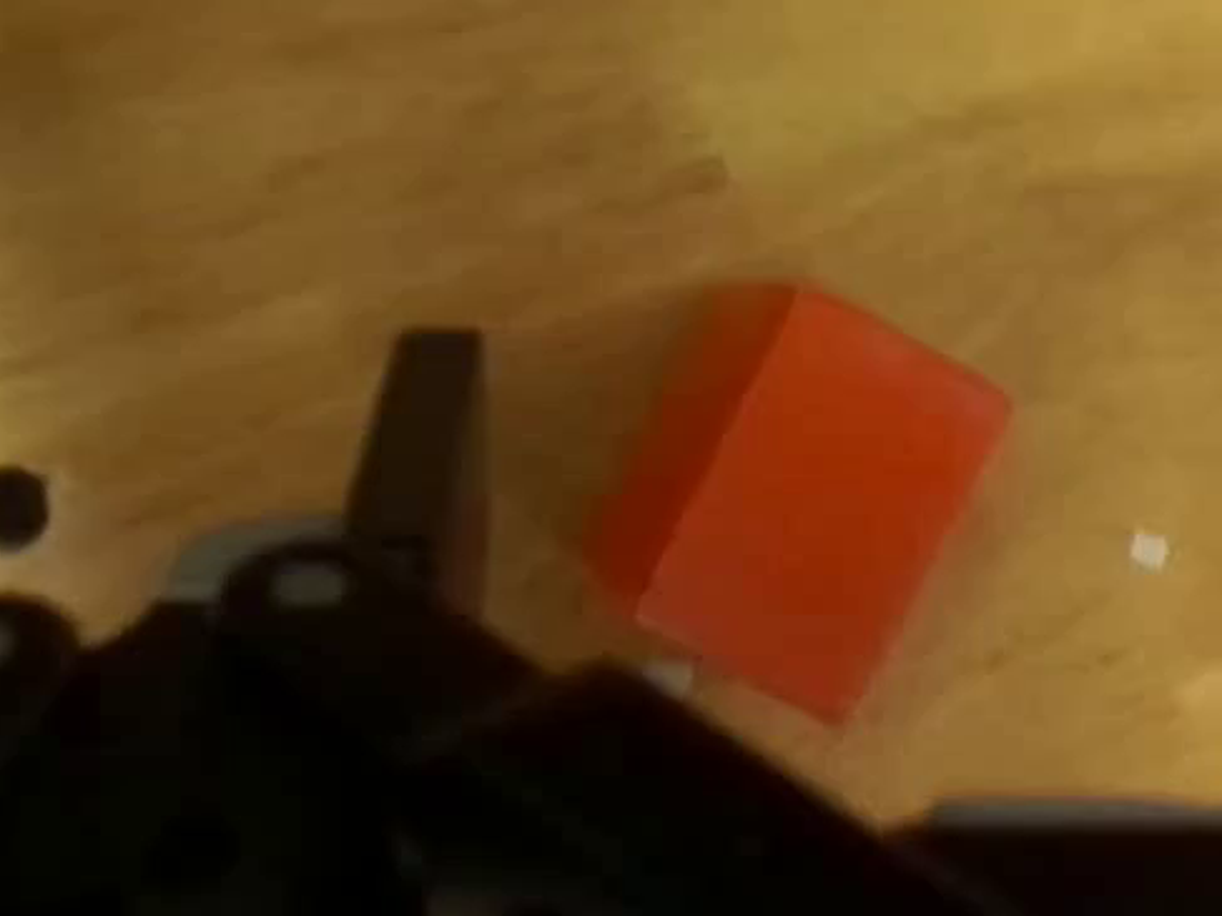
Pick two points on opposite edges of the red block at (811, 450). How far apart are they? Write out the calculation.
Physical size ≈ 3.9 cm
Edge pixels: (708, 669), (875, 315)
Apparent size = √((875 - 708)² + (669 - 315)²) = 391 px
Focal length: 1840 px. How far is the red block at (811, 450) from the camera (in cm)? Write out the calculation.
Distance from the camera = focal length × physical size / apparent size = 1840 × 3.9 / 391 = 18.4 cm
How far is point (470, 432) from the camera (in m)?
0.139
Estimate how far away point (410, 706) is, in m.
0.100
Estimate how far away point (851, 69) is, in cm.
21.9
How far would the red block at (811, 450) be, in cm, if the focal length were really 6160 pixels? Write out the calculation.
Distance from the camera = focal length × physical size / apparent size = 6160 × 3.9 / 391 = 61.4 cm
